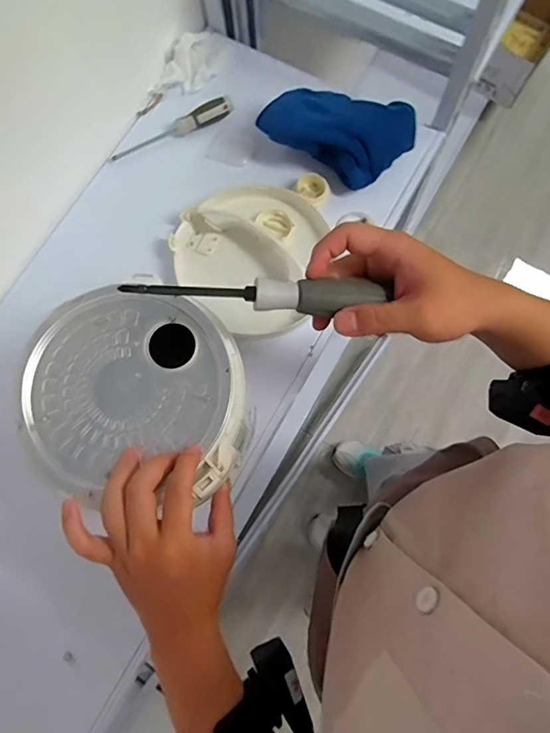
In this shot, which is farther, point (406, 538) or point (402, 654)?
point (406, 538)

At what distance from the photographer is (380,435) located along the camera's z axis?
1.459 m

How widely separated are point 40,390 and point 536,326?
16.05 inches

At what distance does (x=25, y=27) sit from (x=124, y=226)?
282mm

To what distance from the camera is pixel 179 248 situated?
65.0 cm

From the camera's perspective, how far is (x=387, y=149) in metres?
0.647

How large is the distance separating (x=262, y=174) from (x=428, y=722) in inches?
26.00

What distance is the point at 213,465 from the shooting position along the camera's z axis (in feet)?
1.352

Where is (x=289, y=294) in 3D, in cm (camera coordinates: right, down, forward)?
(1.0, -5.3, 36.1)

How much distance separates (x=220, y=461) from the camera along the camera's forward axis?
1.367 feet

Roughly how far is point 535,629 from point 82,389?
365mm

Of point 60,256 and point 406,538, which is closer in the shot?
point 406,538

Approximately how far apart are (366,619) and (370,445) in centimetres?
115.5

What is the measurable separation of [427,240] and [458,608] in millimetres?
1640

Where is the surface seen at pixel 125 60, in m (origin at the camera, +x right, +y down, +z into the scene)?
(-0.217, -0.444, 0.714)

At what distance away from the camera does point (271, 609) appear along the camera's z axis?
1.382 m

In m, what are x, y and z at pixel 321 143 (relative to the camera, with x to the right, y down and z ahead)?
(0.061, -0.289, 0.636)

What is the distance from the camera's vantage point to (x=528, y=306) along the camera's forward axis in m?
0.374

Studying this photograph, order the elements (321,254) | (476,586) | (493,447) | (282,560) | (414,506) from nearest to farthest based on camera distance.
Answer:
1. (476,586)
2. (321,254)
3. (414,506)
4. (493,447)
5. (282,560)

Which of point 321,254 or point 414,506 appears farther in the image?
point 414,506

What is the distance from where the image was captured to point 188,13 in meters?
0.729

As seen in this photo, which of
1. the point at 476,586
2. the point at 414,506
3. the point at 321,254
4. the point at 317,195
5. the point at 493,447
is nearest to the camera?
the point at 476,586

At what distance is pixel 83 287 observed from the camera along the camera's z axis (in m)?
0.769
